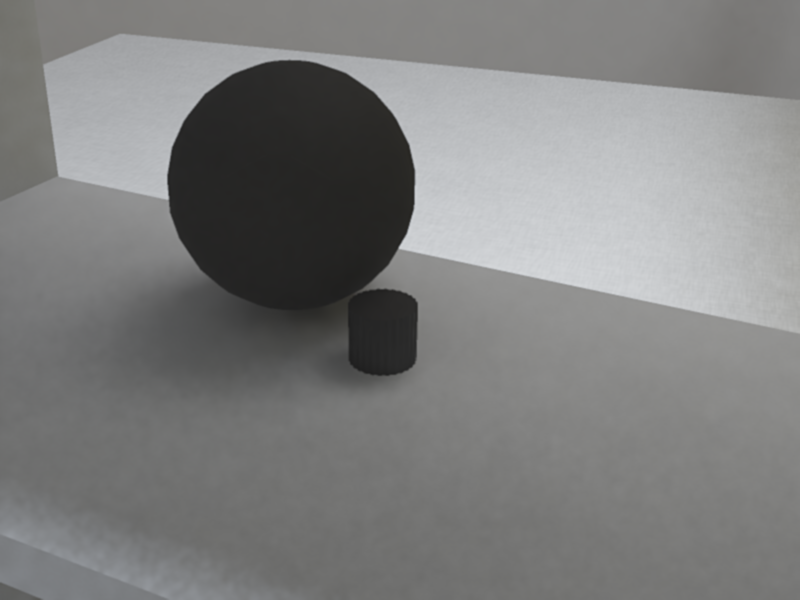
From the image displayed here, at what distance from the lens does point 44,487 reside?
221 mm

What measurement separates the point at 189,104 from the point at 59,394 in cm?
106.3

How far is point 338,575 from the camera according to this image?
0.650 feet

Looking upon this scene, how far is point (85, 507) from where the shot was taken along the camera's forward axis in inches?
8.46

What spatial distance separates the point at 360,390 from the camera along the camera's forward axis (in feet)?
0.842

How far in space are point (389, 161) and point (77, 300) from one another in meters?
0.100

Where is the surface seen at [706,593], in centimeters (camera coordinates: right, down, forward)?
(5.7, 5.4, 19.6)

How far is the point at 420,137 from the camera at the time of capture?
3.847 ft

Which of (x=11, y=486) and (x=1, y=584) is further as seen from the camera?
(x=1, y=584)

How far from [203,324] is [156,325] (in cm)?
1.3

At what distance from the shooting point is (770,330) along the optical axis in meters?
0.288

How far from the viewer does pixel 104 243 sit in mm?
332

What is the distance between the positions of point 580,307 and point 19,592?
25.7 centimetres

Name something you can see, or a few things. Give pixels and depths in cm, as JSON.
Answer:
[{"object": "ball", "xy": [291, 185], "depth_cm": 25.2}]

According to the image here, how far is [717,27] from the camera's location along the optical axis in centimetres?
289.4

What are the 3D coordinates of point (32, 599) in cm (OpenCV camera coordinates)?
(-14.7, 12.0, 42.2)

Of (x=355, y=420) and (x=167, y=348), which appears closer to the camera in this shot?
(x=355, y=420)

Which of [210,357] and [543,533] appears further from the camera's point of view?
[210,357]
